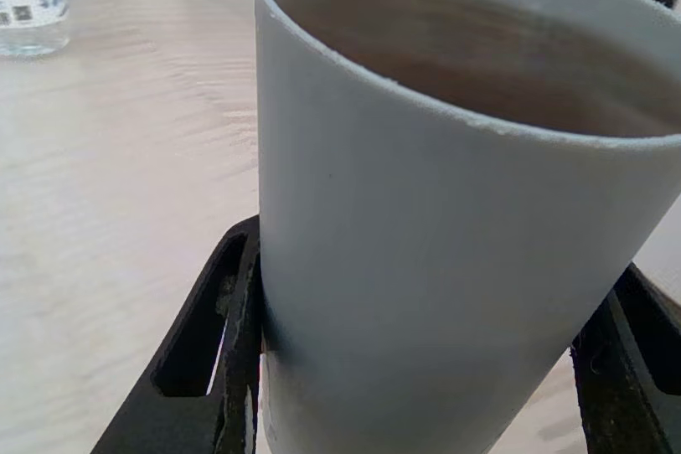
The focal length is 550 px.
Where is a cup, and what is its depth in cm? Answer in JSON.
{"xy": [460, 219], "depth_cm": 5.7}
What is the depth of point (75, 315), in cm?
21.5
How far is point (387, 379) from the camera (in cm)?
8.2
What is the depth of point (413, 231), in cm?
6.0
